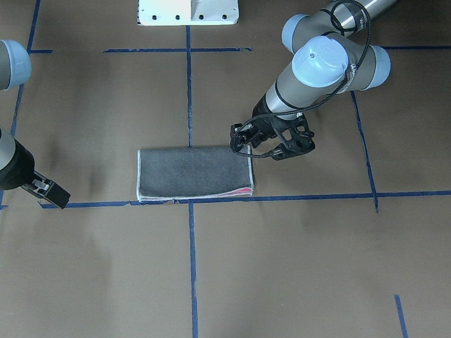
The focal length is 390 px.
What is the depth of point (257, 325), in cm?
73.9
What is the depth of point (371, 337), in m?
0.736
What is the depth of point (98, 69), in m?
0.961
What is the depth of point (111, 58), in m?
0.973
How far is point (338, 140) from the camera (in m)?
0.912
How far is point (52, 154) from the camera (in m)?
0.869
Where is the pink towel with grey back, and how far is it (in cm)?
(164, 174), 84.6 cm
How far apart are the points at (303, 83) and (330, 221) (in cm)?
34.2
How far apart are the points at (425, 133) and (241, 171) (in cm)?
45.2
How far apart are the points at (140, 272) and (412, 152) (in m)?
0.662
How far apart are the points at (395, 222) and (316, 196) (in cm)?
17.4
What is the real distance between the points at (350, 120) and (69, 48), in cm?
71.3
